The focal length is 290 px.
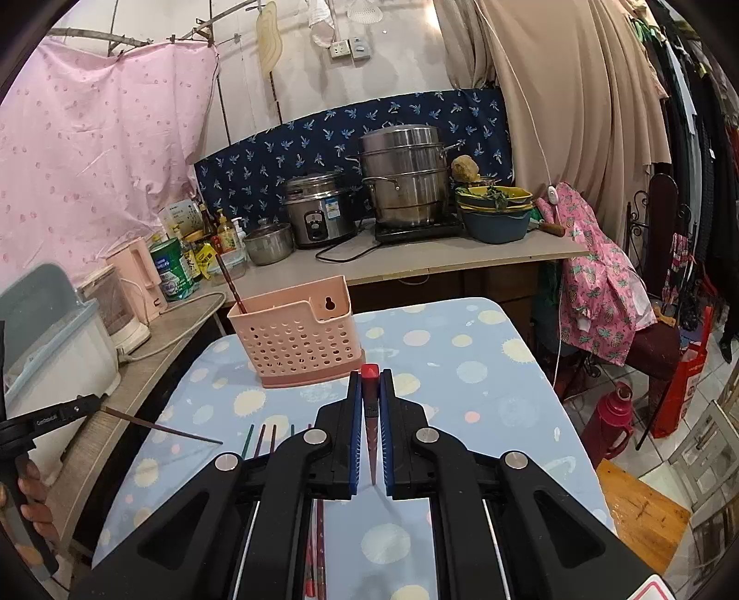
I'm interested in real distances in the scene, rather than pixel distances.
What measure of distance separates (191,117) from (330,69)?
0.687m

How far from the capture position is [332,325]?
1.356 feet

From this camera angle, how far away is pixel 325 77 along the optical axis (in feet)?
3.213

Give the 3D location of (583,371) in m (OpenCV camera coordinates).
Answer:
(0.970, 0.283, 1.029)

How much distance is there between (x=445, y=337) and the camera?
0.492 metres

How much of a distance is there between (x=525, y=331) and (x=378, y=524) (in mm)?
922

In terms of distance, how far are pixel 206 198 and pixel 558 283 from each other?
1565mm

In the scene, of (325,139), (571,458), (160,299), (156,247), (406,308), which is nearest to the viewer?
(571,458)

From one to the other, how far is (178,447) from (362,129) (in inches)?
47.71

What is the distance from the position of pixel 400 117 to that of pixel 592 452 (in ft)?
4.858

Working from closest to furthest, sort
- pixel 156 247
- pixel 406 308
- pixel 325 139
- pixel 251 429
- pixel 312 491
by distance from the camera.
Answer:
pixel 312 491
pixel 251 429
pixel 406 308
pixel 156 247
pixel 325 139

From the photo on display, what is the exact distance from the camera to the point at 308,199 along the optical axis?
0.911 metres

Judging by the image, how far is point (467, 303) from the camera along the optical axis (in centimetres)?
57.5

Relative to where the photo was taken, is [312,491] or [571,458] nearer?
[312,491]

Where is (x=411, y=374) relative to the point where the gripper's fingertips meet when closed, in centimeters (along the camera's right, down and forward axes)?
(5.9, 6.2, 29.8)

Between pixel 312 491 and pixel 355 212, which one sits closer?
pixel 312 491

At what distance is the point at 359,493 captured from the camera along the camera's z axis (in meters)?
0.273

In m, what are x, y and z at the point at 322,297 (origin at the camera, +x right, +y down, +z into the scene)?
(-0.078, -0.020, 0.455)

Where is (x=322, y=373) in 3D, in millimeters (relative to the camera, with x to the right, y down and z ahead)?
(-80, 103, 451)

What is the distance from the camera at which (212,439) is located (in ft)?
1.206

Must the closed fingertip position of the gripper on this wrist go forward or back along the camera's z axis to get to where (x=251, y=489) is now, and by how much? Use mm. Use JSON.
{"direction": "back", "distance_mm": 72}

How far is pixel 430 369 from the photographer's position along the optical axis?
0.428m

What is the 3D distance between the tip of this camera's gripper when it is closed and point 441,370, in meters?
0.315

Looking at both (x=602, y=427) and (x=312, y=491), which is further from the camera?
(x=602, y=427)

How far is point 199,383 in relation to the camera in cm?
49.5

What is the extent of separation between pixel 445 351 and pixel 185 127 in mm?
1401

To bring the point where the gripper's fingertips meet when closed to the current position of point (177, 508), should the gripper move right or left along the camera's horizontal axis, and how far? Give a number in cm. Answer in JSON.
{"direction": "left", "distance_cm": 4.4}
